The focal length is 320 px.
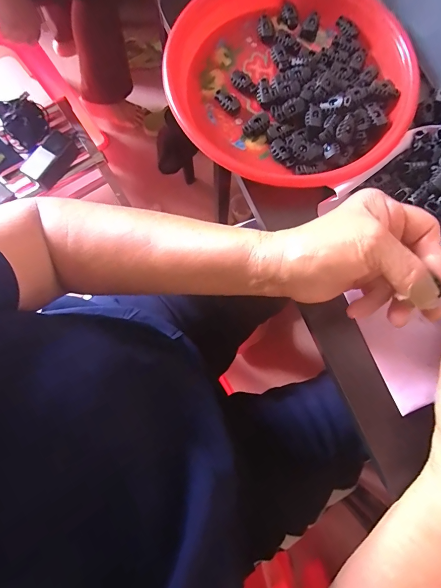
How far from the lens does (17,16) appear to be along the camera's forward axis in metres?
0.719

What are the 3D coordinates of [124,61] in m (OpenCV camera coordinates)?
(-0.300, -0.727, 1.040)

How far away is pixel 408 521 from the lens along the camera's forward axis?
21.9 centimetres

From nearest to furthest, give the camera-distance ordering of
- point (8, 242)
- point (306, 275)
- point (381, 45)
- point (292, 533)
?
point (306, 275), point (8, 242), point (381, 45), point (292, 533)

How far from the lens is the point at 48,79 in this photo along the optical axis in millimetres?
984

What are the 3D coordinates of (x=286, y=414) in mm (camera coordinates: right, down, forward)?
(95, 174, 460)

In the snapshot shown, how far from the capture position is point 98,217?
0.920 feet

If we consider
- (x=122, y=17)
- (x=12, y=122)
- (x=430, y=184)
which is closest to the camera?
(x=430, y=184)

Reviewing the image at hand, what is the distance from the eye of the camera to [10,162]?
31.48 inches

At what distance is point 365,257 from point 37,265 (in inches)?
10.38

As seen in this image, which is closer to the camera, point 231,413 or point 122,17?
point 231,413

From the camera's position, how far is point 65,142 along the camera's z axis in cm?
78.0

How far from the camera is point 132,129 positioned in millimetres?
1169

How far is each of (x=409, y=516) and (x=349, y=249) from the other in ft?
0.633

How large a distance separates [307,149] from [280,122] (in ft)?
0.136

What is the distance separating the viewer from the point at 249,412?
0.480 metres

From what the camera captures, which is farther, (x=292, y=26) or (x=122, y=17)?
(x=122, y=17)

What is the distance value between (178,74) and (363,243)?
0.248 metres

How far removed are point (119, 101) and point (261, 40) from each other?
964 mm

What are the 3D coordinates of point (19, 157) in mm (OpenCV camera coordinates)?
(-484, -329, 807)

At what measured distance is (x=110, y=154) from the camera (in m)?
1.202

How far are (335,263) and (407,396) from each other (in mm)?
143
